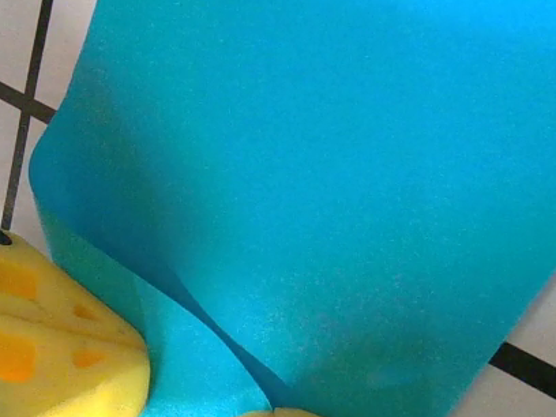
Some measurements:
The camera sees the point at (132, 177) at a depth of 108 mm.
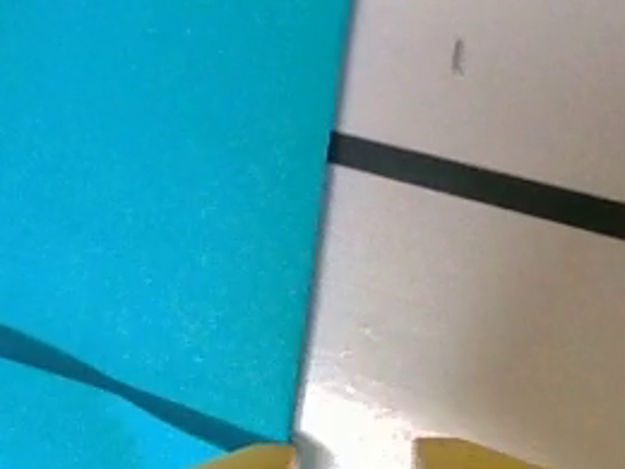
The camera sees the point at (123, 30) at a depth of 123 mm.
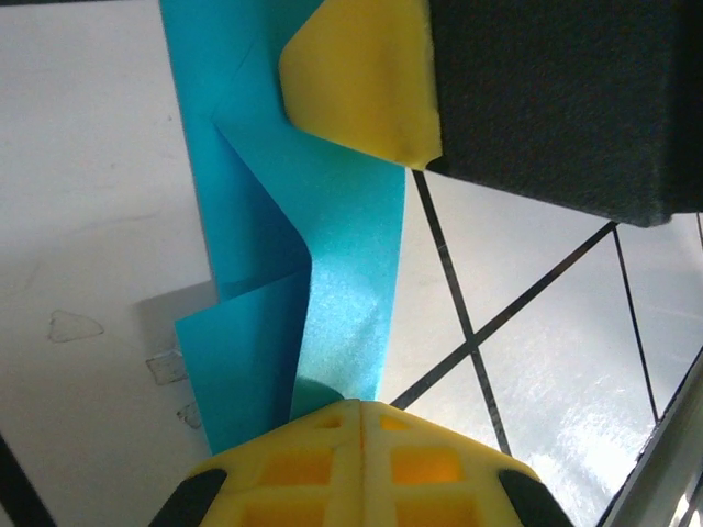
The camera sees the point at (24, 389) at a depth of 65 mm.
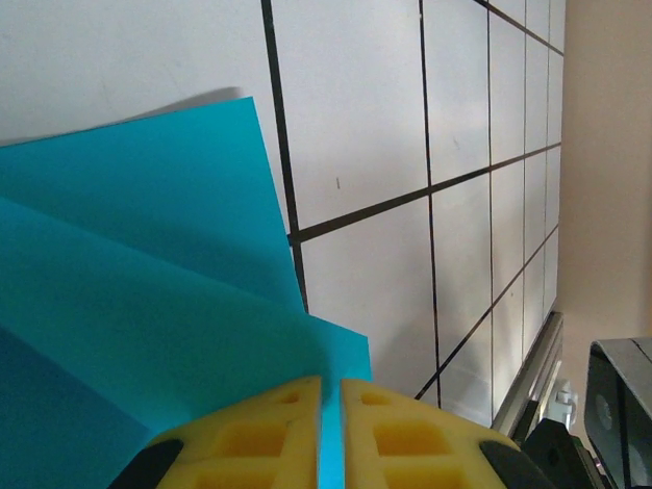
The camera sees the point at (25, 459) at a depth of 70 mm.
